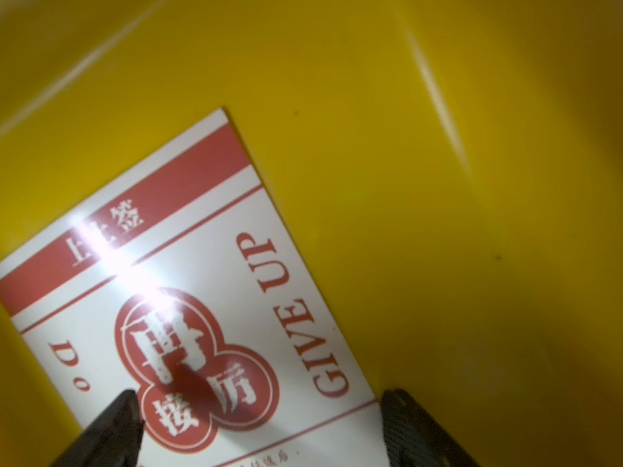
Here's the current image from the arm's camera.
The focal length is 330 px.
Question: How much distance separates the camera from the cream postcard at pixel (184, 329) (centimetres)? Round it.
Answer: 10 centimeters.

Question: Where along the depth axis is pixel (407, 48), counting from the camera (centimetres)? Round it.
Answer: 8 centimeters.

Question: What's the camera's distance to pixel (289, 310) (centimetres)? Round it.
Answer: 10 centimeters.

Question: I need the actual distance from pixel (407, 48) to the cream postcard at pixel (184, 329), not the on-screen one. Use centimetres. Round it.
Answer: 10 centimeters.

Question: Checking: how far is pixel (382, 381) from my camera right now (centimetres)? Round it.
Answer: 10 centimeters.

Question: Guess how far pixel (364, 258) is from the lens. Use centimetres. Round it.
Answer: 9 centimeters.

Question: what's the real distance pixel (374, 344) to pixel (12, 97)
Use centimetres. Round it.
Answer: 12 centimeters.

Question: how far away is pixel (350, 380) from the camera in this shot
Use centimetres. Round it.
Answer: 10 centimeters.

